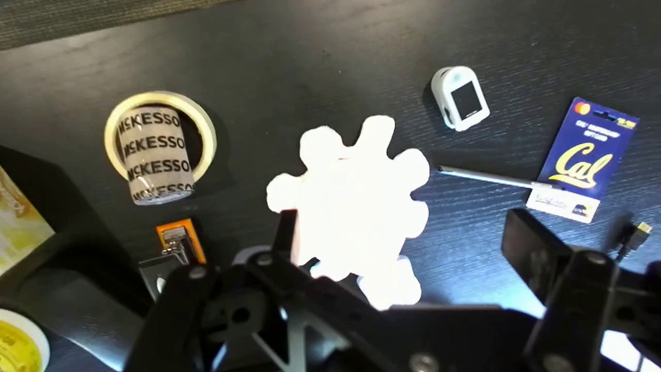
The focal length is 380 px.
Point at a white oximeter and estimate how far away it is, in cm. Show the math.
Pixel: (461, 98)
Endpoints: (447, 67), (471, 126)
Apparent span = sqrt((471 - 447)^2 + (126 - 67)^2) = 64 px
Physical span ≈ 6.3 cm
Distance from the camera = focal length * physical span / apparent span = 380 * 6.3 / 64 = 37.4 cm
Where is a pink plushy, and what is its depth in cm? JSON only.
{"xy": [356, 206], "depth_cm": 39.9}
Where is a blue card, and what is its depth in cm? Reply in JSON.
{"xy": [586, 150], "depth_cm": 44.1}
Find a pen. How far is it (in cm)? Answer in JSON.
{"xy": [488, 177], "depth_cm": 42.8}
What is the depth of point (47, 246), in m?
0.389
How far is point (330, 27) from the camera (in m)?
0.364
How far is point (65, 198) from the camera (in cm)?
37.7
